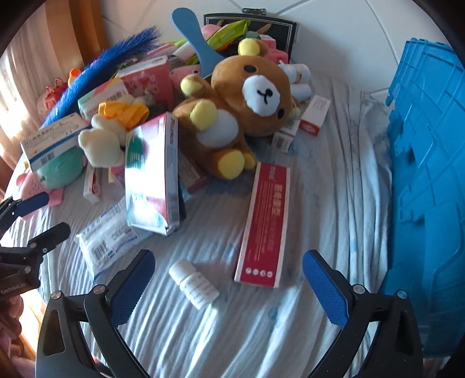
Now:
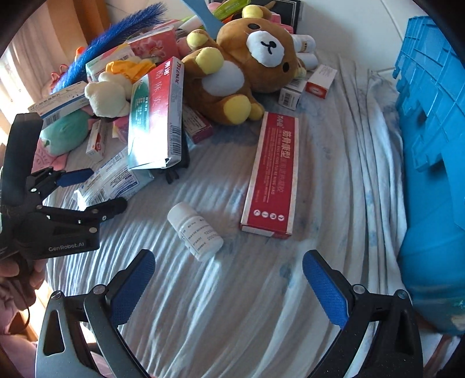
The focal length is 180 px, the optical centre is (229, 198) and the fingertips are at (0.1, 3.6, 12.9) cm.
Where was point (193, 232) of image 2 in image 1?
[193, 288]
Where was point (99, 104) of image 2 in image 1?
[94, 156]
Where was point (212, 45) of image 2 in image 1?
[206, 94]
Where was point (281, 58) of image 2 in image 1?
[277, 106]
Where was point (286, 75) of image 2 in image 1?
[281, 121]
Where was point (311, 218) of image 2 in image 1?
[297, 269]
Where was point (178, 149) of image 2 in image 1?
[176, 216]
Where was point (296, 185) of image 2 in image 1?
[284, 241]
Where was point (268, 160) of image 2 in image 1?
[259, 218]
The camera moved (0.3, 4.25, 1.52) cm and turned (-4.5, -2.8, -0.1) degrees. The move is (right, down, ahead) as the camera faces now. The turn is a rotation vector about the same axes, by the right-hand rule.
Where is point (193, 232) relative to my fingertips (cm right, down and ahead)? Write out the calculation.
In image 1: (193, 288)
Lens distortion: too large to triangulate
Depth ≈ 13.7 cm
Right of the camera = (x − centre x) × depth ÷ focal length = (193 − 229) × 13.7 ÷ 180 = -2.7 cm
Down from the camera = (y − centre y) × depth ÷ focal length = (232 − 198) × 13.7 ÷ 180 = 2.6 cm
From the fingertips = (right, down, depth) − fingertips = (-2.7, 2.6, 13.7) − (0.1, 3.6, 12.9) = (-2.8, -1.0, 0.8) cm
If I closed now, would that point be between the fingertips? maybe
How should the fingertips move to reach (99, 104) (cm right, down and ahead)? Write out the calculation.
In image 1: (94, 156)
Lens distortion: too large to triangulate
Depth ≈ 13.0 cm
Right of the camera ≈ -13.4 cm
Down from the camera ≈ -9.7 cm
From the fingertips = (right, down, depth) − fingertips = (-13.4, -9.7, 13.0) − (0.1, 3.6, 12.9) = (-13.5, -13.3, 0.1) cm
If I closed now, would that point be between the fingertips? no
